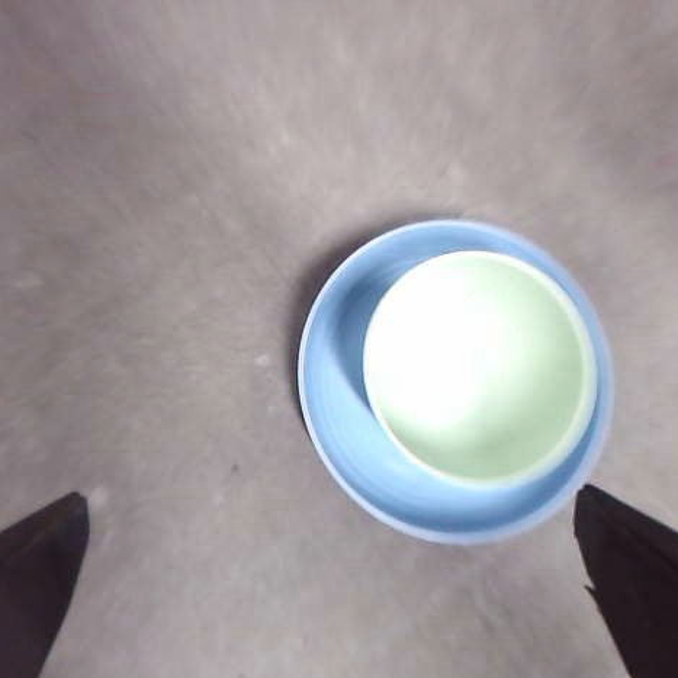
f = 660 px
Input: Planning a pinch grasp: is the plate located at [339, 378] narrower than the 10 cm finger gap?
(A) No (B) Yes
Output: A
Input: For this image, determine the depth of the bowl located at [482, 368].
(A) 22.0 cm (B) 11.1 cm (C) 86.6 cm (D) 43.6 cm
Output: D
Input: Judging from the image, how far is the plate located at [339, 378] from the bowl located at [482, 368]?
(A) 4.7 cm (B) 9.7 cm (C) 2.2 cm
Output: B
